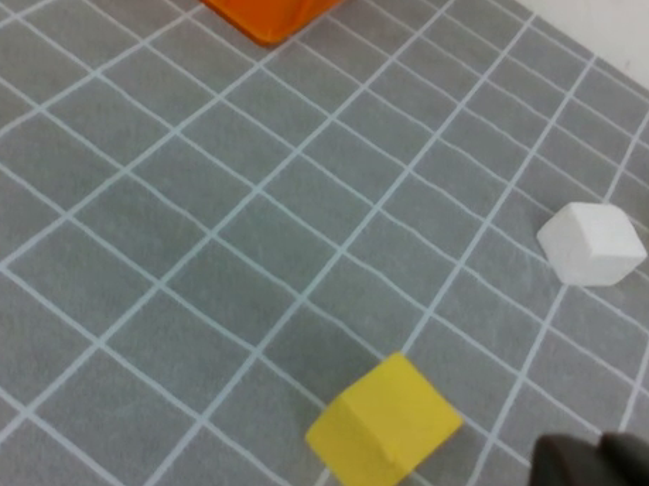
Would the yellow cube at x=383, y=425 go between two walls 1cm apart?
No.
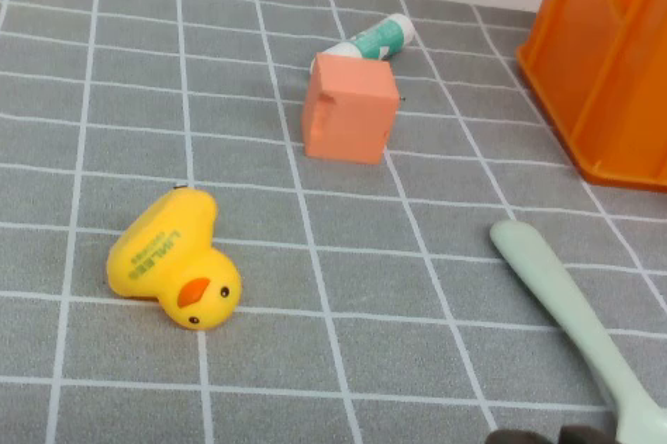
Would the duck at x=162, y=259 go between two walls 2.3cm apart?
No.
